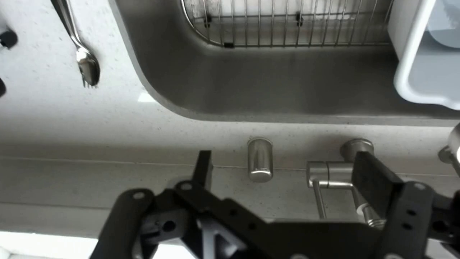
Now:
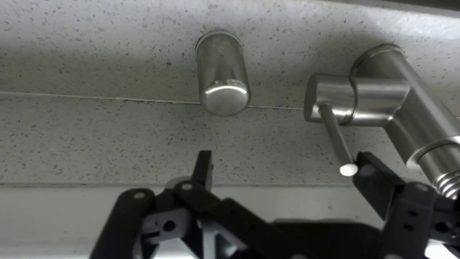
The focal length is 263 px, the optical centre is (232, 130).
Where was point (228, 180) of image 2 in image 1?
[264, 215]
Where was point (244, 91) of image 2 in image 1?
[268, 172]
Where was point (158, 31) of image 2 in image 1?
[228, 139]
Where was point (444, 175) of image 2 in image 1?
[371, 220]
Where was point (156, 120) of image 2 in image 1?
[228, 179]
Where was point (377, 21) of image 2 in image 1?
[346, 129]
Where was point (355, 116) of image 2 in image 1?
[330, 185]
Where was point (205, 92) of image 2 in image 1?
[250, 172]
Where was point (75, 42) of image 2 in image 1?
[191, 144]
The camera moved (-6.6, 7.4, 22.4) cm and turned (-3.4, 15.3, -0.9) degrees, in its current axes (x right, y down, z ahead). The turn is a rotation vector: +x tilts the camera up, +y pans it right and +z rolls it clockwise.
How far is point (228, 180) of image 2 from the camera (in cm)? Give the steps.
Same point in image 1: (264, 215)
Lens distortion: small
Corrected for the turn = (264, 215) rotated by (3.4, -15.3, 0.9) degrees = (192, 198)
Shift in x = 192 − 228 = -36 px
Pixels from centre = 192 − 232 = -40 px
Depth = (focal length × move right − pixels from centre × move ahead) ÷ shift = (263 × (-6.6) − (-40) × 22.4) ÷ (-36) = (-1735.8 − (-896)) ÷ (-36) = -839.8 ÷ (-36) = 23.3 cm
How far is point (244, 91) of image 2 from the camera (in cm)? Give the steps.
Same point in image 1: (268, 172)
Lens distortion: small
Corrected for the turn = (268, 172) rotated by (3.4, -15.3, 0.9) degrees = (197, 156)
Shift in y = 156 − 91 = 65 px
Pixels from centre = 156 − 130 = 26 px
Depth = (focal length × move down − pixels from centre × move ahead) ÷ shift = (263 × 7.4 − 26 × 22.4) ÷ 65 = (1946.2 − 582.4) ÷ 65 = 1363.8 ÷ 65 = 21.0 cm
